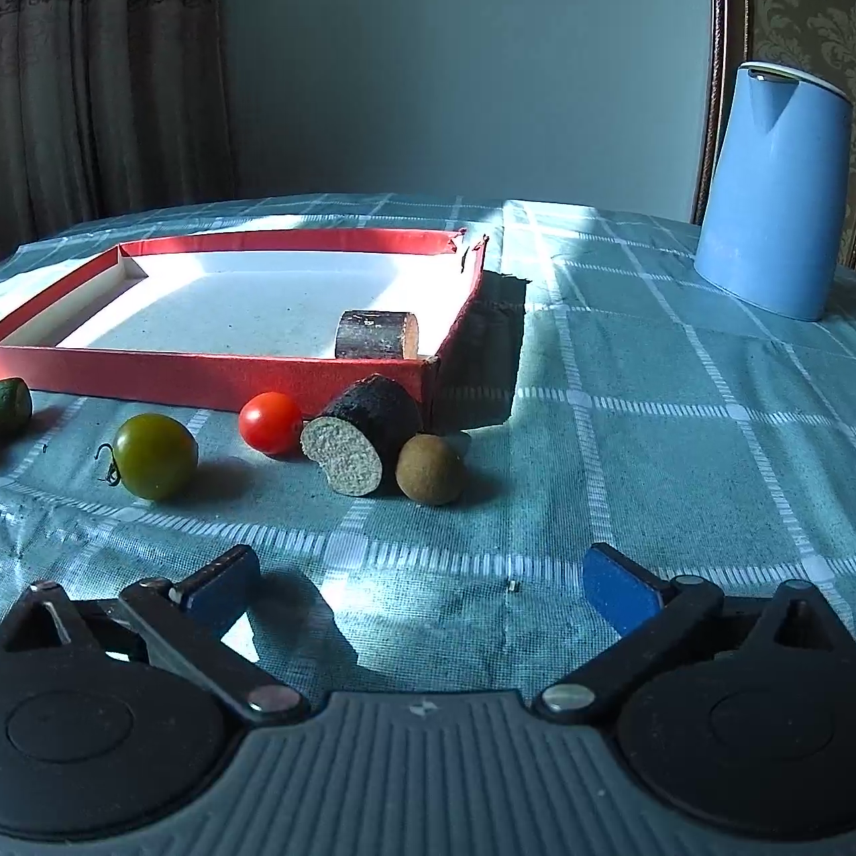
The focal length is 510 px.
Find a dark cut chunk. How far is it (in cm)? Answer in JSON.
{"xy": [359, 435], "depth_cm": 17.1}
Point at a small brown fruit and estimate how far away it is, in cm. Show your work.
Position in the image: (431, 479)
Edges: (397, 462), (465, 478)
Size in pixels = sqrt((465 - 397)^2 + (478 - 462)^2) = 70 px
True size ≈ 2.4 cm
Distance from the camera = focal length * true size / size in pixels = 510 * 2.4 / 70 = 17.5 cm
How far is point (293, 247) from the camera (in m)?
0.363
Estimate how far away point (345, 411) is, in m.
0.175
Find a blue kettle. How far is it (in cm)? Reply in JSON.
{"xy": [770, 192], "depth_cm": 31.5}
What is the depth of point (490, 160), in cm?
101.5
